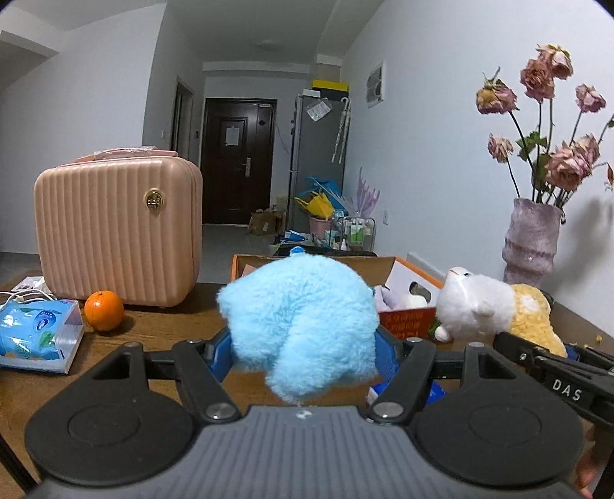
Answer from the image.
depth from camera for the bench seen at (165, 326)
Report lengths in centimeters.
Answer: 38 centimeters.
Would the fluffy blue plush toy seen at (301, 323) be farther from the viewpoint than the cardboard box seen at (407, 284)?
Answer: No.
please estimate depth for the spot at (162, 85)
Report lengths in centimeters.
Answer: 231 centimeters.
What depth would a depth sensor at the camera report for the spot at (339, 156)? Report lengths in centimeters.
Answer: 289 centimeters.
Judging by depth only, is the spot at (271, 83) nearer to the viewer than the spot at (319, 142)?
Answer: No.
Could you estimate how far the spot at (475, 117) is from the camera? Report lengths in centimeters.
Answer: 92 centimeters.
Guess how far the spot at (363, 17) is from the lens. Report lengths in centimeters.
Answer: 198 centimeters.
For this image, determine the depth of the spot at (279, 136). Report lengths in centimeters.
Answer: 438 centimeters.
